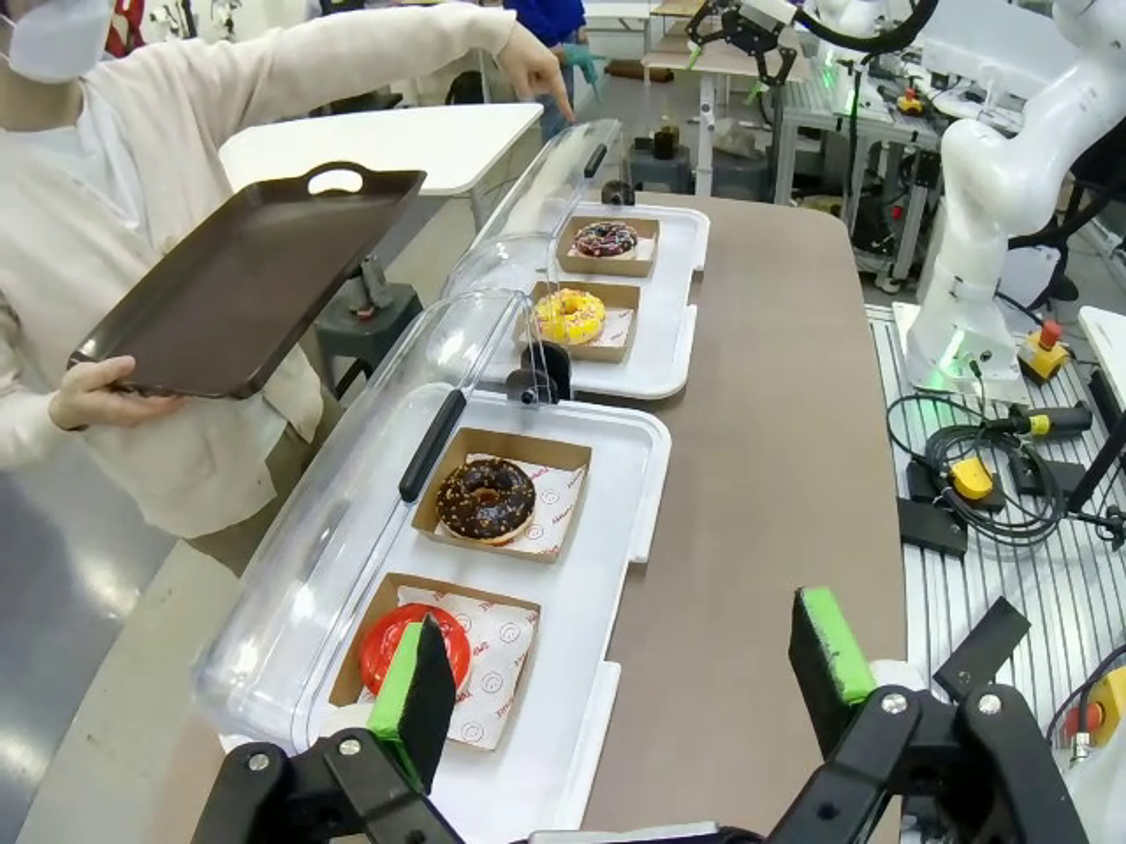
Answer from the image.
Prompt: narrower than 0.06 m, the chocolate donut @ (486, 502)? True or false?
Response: False

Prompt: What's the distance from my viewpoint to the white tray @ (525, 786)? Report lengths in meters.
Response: 0.424 m

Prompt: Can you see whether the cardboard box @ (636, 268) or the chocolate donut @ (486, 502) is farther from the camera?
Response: The cardboard box

